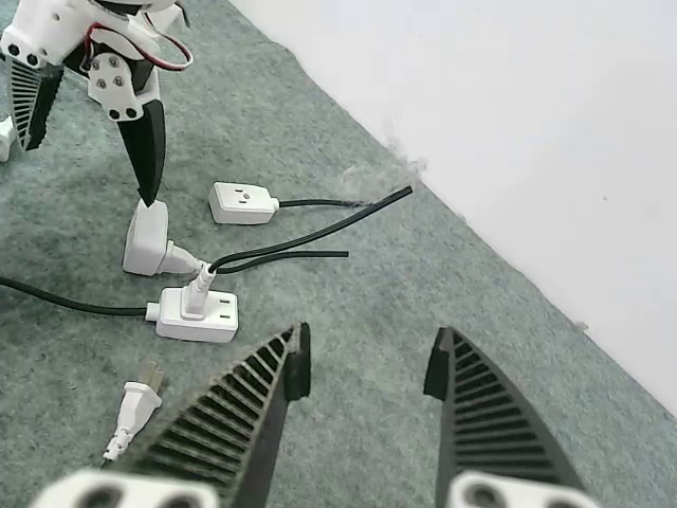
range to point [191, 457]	83 millimeters
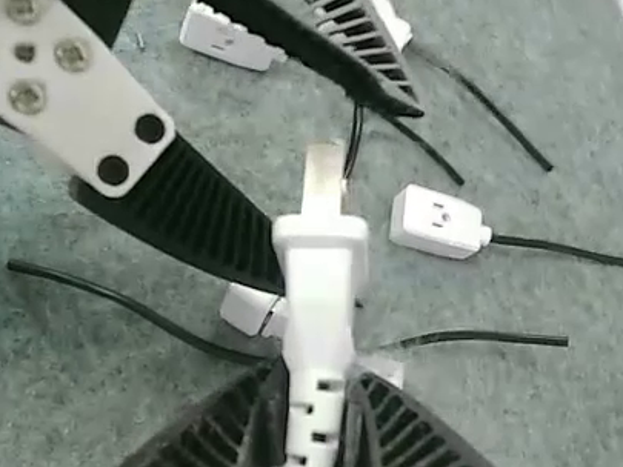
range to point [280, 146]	383 millimeters
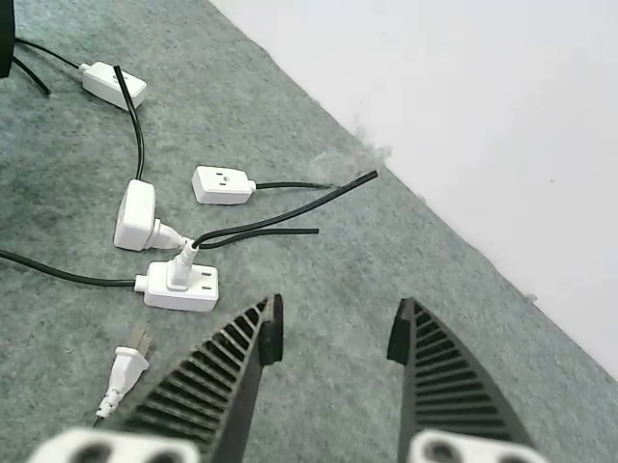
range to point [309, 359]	342 millimeters
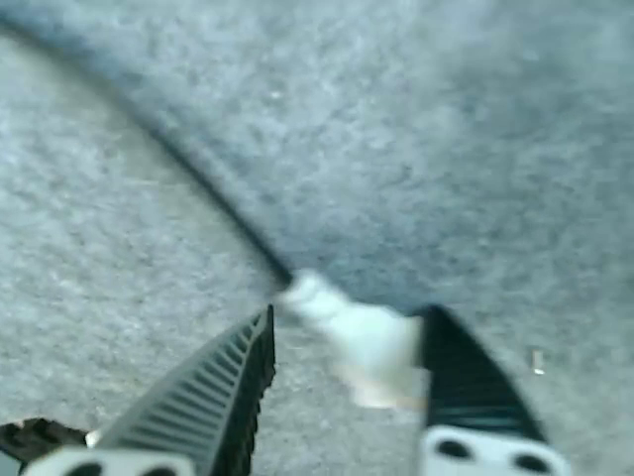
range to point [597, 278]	109 millimeters
